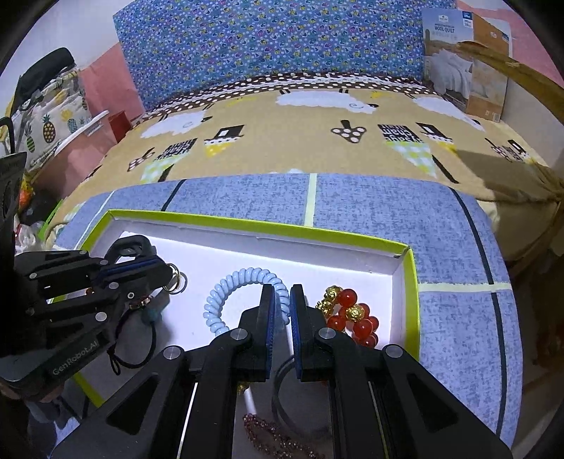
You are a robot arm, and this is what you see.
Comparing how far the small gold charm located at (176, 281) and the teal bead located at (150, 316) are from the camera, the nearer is the teal bead.
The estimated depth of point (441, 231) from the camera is 14 cm.
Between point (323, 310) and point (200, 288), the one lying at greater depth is point (200, 288).
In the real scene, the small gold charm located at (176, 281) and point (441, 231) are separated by 22 cm, point to point.
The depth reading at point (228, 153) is 41 cm.
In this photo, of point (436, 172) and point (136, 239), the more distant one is point (436, 172).
